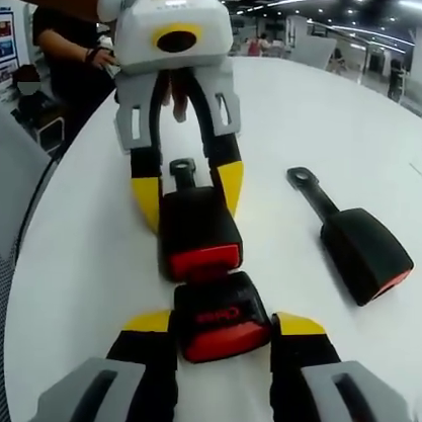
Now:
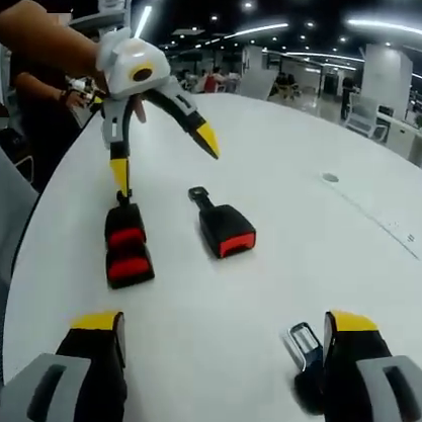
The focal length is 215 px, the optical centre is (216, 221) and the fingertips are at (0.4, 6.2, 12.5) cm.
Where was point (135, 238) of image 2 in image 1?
[224, 263]
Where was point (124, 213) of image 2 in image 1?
[189, 199]
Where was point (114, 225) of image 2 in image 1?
[179, 234]
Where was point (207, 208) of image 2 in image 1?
[333, 212]
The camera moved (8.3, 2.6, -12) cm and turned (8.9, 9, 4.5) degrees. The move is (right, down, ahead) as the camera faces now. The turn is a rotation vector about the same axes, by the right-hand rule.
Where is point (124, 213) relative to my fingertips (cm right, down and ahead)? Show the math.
In image 1: (189, 199)
Lens distortion: too large to triangulate
Depth: about 25.8 cm
Right of the camera: about -11.7 cm
Down from the camera: about -1.1 cm
From the fingertips = (right, down, depth) - fingertips = (-11.7, -1.1, 25.8) - (0.4, 6.2, 12.5) = (-12.1, -7.3, 13.3) cm
Between the fingers? no
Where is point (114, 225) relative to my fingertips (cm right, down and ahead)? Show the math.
In image 1: (179, 234)
Lens distortion: small
Without the rotation = (179, 234) rotated by (-8.9, -9, -4.5) degrees = (144, 274)
Shift in y = 274 - 225 = 49 px
Pixels from centre = 274 - 221 = 53 px
Depth = (focal length * move down - pixels from centre * move ahead) / shift = (215 * 2.6 - 53 * (-12)) / 49 = (559 - (-636)) / 49 = 1195 / 49 = 24.4 cm
Right of the camera: about -12.5 cm
Down from the camera: about 0.4 cm
From the fingertips = (right, down, depth) - fingertips = (-12.5, 0.4, 24.4) - (0.4, 6.2, 12.5) = (-12.9, -5.8, 11.9) cm
Between the fingers? no
